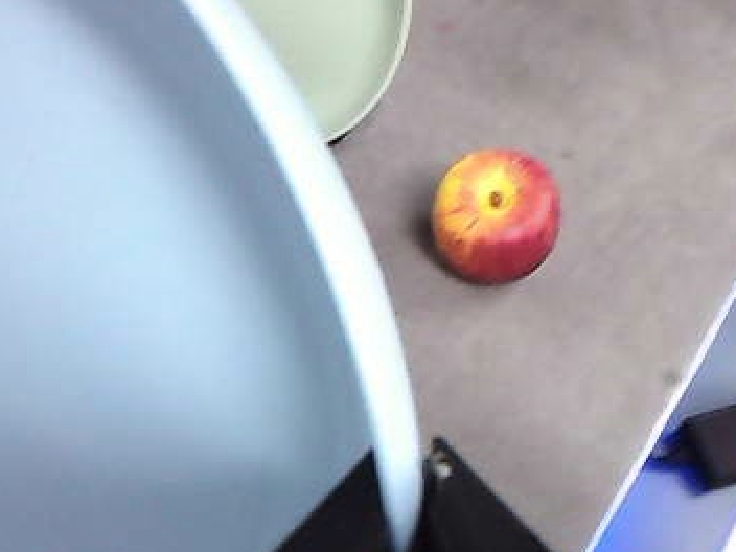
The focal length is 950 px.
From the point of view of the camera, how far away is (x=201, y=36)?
116 mm

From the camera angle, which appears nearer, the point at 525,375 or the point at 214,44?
the point at 214,44

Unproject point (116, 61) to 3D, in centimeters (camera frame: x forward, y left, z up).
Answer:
(15.1, 3.9, 3.3)

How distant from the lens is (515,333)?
1.751 feet

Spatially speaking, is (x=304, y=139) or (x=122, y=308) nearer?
(x=304, y=139)

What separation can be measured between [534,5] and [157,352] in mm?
571

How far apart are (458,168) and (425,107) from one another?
119 mm

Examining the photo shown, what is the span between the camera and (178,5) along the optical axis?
4.70 inches

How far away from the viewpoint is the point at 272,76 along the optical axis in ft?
0.360

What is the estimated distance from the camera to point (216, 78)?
0.424ft

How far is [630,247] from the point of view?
565mm

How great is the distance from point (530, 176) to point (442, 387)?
12.4cm

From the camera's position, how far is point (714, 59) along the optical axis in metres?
0.643

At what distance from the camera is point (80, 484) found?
17.3 cm

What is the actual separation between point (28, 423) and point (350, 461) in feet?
0.221

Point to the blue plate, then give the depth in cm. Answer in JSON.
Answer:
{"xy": [1, 281], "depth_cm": 17.3}

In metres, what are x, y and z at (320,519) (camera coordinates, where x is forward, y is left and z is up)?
(0.105, 0.005, -0.027)
